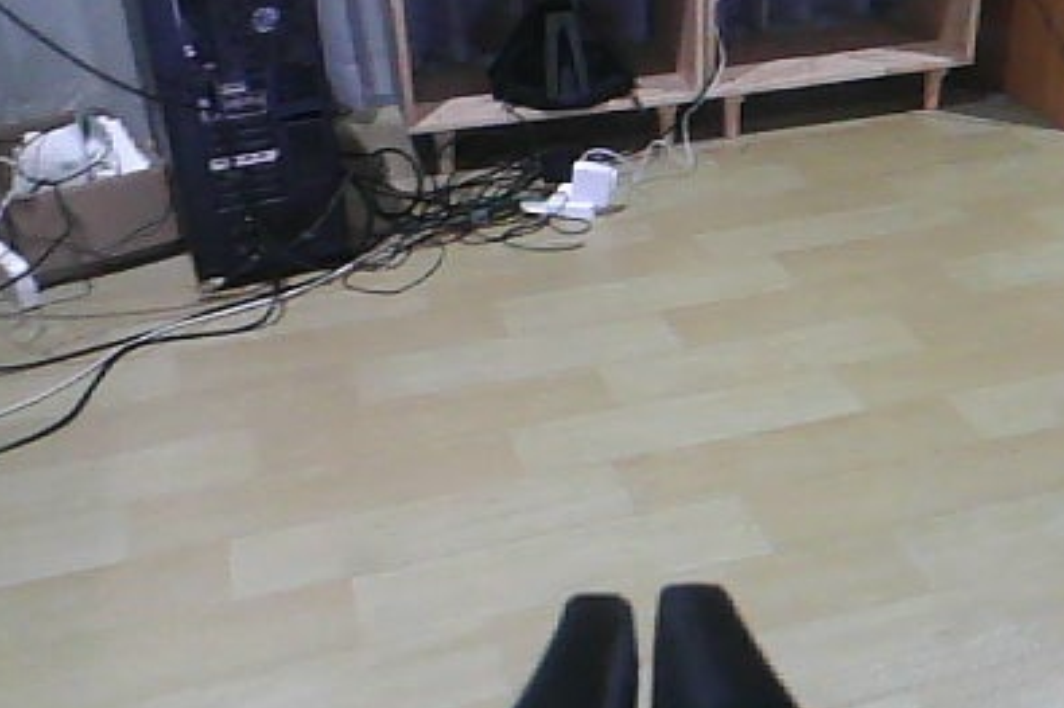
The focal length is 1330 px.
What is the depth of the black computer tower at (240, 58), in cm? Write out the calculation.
Real size ≈ 25.9 cm
Edge pixels: (146, 80), (320, 40)
Size in pixels = √((320 − 146)² + (80 − 40)²) = 179 px
Distance from the camera = focal length × real size / size in pixels = 1330 × 25.9 / 179 = 192.4 cm
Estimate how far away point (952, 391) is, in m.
1.85
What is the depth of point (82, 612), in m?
1.50
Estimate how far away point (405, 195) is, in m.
2.47
